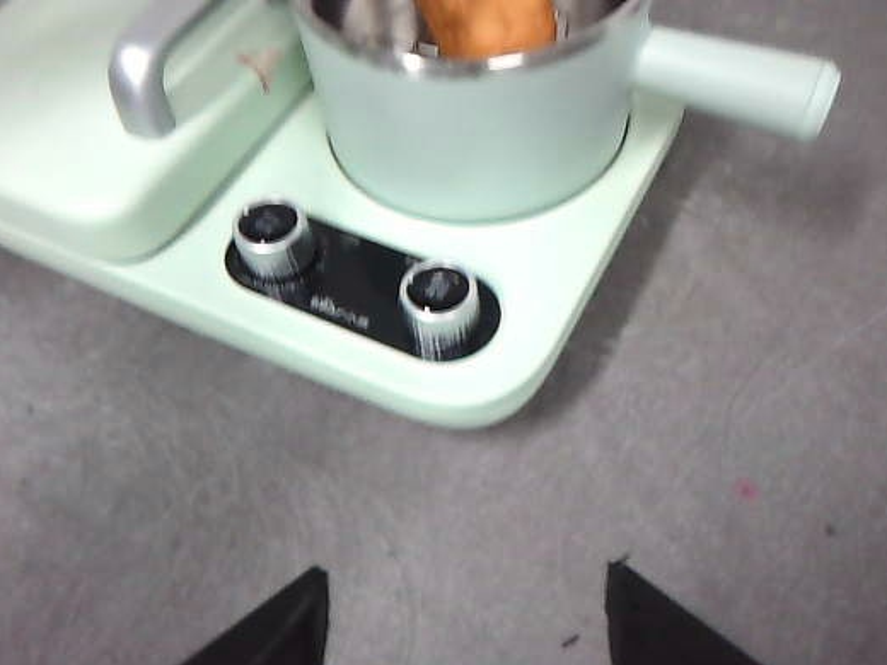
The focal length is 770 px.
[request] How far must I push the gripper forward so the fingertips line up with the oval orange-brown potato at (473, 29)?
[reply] 0.271 m
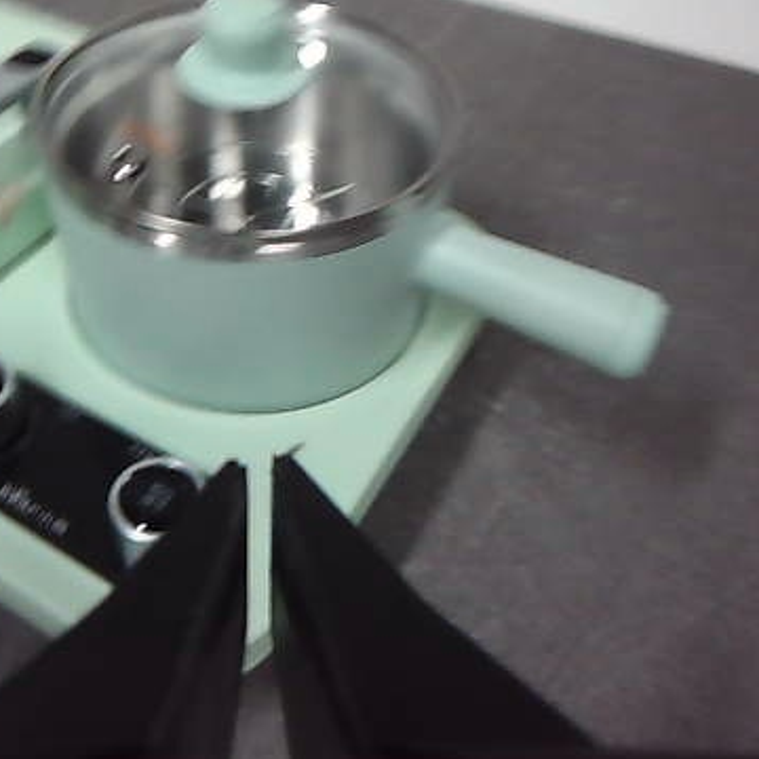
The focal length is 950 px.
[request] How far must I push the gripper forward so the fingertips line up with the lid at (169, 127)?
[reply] 0.293 m
